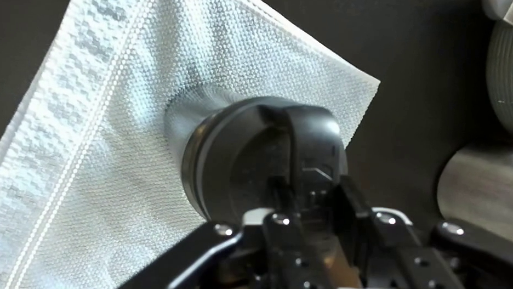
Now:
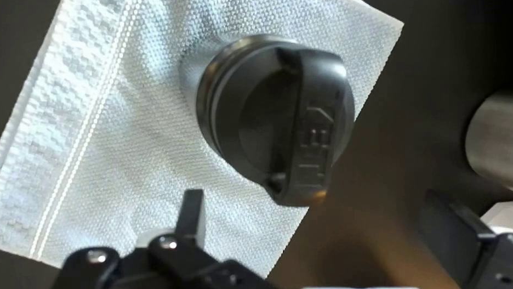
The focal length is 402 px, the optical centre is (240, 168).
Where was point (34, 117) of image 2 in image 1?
[14, 161]
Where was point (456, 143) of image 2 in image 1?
[428, 192]
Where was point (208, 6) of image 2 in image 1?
[195, 59]
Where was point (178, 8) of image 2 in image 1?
[166, 60]
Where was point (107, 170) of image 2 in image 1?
[87, 215]
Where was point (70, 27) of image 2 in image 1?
[57, 74]
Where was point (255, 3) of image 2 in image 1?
[240, 57]
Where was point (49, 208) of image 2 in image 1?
[24, 253]
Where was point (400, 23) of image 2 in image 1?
[377, 81]
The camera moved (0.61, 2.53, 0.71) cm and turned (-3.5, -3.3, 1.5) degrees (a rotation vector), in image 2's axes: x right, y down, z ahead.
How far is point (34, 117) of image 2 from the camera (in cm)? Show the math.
Same point in image 1: (14, 161)
Lens distortion: small
With the camera's turn undone = (14, 161) rotated by (3.5, 3.3, -1.5) degrees = (43, 142)
Shift in y = 142 - 117 = 25 px
Pixels from centre = 142 - 168 = -26 px
Depth = (focal length * move down - pixels from centre * move ahead) / shift = (402 * 2.53 - (-26) * 0.71) / 25 = (1017.06 - (-18.46)) / 25 = 1035.52 / 25 = 41.4 cm
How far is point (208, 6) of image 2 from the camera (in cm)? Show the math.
Same point in image 1: (195, 59)
Lens distortion: small
With the camera's turn undone = (195, 59) rotated by (3.5, 3.3, -1.5) degrees = (215, 34)
Shift in y = 34 - 6 = 28 px
Pixels from centre = 34 - 168 = -134 px
Depth = (focal length * move down - pixels from centre * move ahead) / shift = (402 * 2.53 - (-134) * 0.71) / 28 = (1017.06 - (-95.14)) / 28 = 1112.2 / 28 = 39.7 cm
